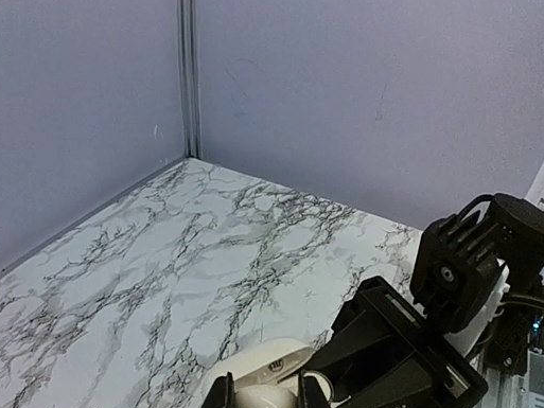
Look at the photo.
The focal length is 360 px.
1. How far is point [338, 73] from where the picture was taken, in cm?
64.9
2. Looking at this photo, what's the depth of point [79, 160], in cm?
62.3
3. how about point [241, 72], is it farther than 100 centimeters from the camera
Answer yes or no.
no
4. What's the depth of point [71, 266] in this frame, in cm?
52.5
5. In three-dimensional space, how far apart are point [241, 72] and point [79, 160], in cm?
39.1
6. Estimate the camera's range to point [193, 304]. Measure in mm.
480
